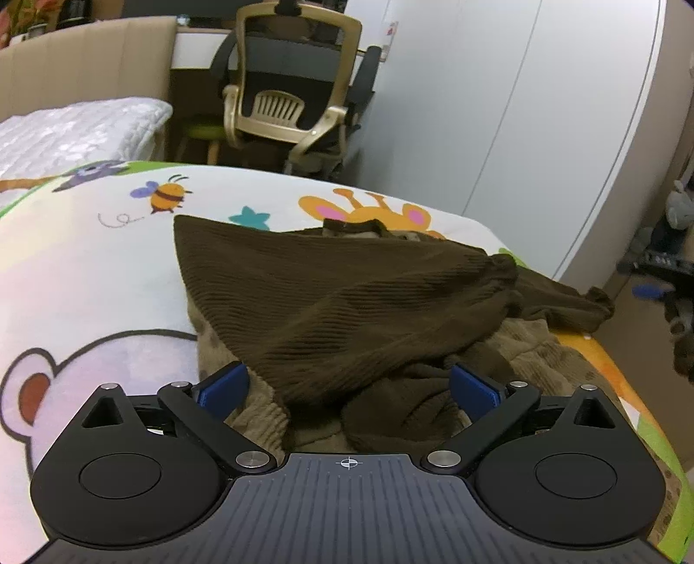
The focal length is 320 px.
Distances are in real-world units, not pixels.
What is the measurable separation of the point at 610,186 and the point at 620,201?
0.404 feet

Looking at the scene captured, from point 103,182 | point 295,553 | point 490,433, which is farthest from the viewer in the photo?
point 103,182

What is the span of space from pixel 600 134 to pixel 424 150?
661 millimetres

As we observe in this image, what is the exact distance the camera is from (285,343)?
0.163 m

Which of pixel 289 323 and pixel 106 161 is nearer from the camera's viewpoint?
pixel 289 323

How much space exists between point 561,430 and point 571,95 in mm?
857

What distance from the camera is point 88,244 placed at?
8.71 inches

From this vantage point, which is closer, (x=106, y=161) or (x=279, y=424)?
(x=279, y=424)

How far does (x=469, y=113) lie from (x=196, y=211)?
2.970 feet

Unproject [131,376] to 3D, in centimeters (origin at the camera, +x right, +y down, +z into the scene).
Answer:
(-13.0, 5.3, 15.9)

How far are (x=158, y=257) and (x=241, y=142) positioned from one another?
98.4 cm

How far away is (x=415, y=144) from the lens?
112.6 centimetres

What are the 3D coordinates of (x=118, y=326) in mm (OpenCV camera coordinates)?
(-154, 26, 179)

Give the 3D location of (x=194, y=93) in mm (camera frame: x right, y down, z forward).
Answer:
(-667, -845, 1124)

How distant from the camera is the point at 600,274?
834mm

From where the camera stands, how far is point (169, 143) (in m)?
1.245

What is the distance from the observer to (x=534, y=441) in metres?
0.060

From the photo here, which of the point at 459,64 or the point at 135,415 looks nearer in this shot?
the point at 135,415

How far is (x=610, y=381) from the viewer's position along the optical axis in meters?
0.264

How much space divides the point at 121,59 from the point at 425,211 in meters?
1.163

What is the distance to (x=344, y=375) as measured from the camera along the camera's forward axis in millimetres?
157

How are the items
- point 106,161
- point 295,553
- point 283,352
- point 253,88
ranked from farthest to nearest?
1. point 253,88
2. point 106,161
3. point 283,352
4. point 295,553

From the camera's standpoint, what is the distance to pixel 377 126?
132.7 cm
